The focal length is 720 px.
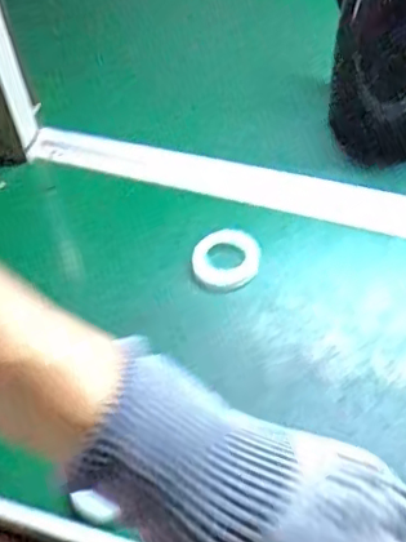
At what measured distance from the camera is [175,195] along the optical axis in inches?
28.08

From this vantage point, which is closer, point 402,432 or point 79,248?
point 402,432

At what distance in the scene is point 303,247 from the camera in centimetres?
67.5

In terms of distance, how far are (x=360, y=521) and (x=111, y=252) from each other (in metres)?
0.489

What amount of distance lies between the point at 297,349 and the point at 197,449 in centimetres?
36.6

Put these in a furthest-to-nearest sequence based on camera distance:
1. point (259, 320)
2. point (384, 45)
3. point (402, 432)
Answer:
point (384, 45) > point (259, 320) > point (402, 432)

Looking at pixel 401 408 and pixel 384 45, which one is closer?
pixel 401 408

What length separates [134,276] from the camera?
68.0 cm

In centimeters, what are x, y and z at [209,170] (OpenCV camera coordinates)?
(0.6, -10.3, 73.6)

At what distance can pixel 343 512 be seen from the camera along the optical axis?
232 millimetres

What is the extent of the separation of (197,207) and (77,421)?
466mm

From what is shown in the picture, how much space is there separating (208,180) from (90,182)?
0.118m

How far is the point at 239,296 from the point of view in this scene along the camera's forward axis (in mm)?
645

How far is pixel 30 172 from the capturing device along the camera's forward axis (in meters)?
0.755

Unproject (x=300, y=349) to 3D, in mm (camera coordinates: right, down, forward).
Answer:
(82, 64, 603)

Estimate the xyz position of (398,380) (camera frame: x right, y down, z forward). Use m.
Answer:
(0.158, 0.087, 0.581)

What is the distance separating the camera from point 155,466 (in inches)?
9.41

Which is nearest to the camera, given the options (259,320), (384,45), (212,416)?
(212,416)

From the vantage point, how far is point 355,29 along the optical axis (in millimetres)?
684

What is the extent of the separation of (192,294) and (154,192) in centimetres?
11.9

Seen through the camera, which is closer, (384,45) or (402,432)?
(402,432)

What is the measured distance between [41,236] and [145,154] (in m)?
0.133

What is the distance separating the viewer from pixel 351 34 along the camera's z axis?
68.8 cm
